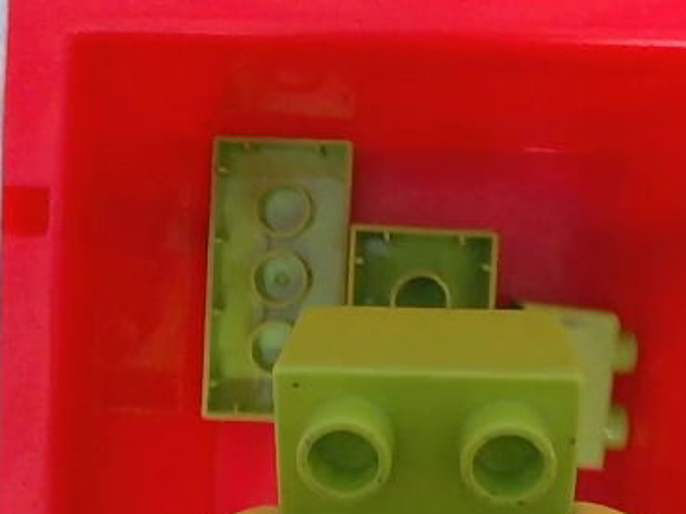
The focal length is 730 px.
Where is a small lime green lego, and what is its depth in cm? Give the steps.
Position in the image: (403, 266)
Edges: (351, 264), (496, 270)
Apparent span = sqrt((496 - 351)^2 + (270 - 264)^2) = 145 px
Physical span ≈ 3.1 cm
Distance = focal length * physical span / apparent span = 730 * 3.1 / 145 = 15.6 cm
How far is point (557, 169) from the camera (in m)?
0.18
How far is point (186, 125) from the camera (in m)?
0.14
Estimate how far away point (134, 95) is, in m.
0.12
